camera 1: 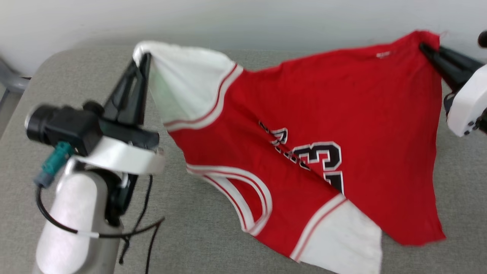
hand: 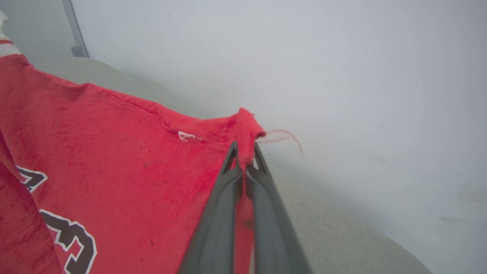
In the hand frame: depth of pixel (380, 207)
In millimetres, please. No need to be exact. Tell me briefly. Around 474 millimetres.
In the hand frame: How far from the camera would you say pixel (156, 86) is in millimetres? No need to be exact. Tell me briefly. The camera is 707 millimetres from pixel (156, 86).
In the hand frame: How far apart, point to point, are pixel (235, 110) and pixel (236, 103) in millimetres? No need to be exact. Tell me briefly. Close to 23 millimetres.
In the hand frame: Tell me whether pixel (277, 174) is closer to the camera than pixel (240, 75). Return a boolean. true
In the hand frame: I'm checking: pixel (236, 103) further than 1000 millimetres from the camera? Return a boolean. false
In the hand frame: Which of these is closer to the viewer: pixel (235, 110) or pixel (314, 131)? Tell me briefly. That's pixel (314, 131).
